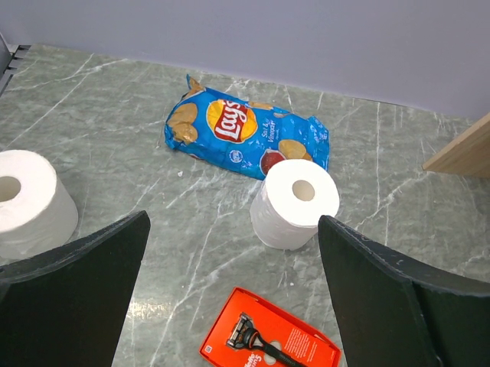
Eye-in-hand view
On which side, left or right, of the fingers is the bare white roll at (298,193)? Right.
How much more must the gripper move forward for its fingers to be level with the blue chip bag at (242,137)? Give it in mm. 326 millimeters.
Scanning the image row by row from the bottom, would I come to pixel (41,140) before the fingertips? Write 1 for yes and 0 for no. 0.
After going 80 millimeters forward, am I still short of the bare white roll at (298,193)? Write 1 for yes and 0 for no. 1
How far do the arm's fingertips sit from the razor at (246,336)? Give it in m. 0.31 meters.
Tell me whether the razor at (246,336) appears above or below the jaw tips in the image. Below.
